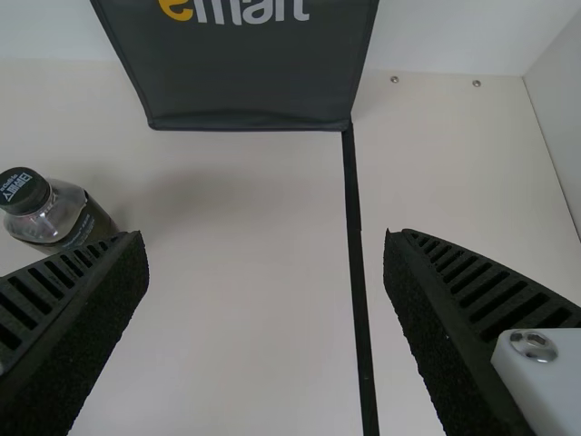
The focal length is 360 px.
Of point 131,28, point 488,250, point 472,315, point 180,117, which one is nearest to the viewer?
point 472,315

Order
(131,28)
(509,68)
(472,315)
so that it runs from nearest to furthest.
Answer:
(472,315) < (131,28) < (509,68)

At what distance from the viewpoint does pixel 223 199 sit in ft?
1.58

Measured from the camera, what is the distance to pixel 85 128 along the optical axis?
0.52m

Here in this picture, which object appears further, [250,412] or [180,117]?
[180,117]

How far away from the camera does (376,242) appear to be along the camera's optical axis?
0.47 metres

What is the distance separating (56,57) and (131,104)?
164 mm

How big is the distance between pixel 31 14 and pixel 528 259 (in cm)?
77.0

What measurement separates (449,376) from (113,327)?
0.268 feet

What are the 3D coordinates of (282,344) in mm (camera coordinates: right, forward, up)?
(-10, 408, -146)

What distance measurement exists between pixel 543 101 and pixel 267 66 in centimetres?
45.2

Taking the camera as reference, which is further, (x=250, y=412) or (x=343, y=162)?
(x=343, y=162)

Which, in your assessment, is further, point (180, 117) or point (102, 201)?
point (180, 117)

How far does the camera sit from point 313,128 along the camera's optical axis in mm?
532

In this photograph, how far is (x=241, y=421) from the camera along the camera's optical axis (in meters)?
0.37

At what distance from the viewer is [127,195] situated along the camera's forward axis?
18.82 inches

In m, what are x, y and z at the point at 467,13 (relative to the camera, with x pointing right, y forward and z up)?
(0.254, 0.507, 0.294)

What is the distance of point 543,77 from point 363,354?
1.704 feet

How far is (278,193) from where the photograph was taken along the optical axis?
490 millimetres

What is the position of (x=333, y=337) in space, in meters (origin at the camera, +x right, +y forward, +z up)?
(0.049, 0.414, -0.139)

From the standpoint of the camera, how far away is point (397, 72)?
599 mm

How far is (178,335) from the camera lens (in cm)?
40.7

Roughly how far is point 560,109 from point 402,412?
488 mm
